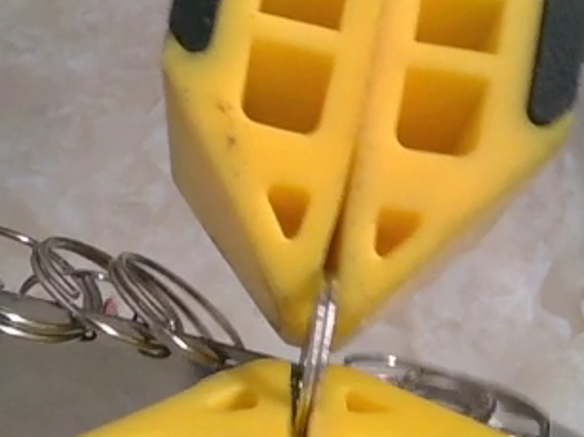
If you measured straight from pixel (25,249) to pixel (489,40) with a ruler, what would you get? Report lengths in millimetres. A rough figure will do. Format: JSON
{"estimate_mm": 360}
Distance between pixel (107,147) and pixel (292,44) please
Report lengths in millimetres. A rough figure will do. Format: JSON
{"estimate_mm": 393}
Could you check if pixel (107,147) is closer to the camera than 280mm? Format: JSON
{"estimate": false}
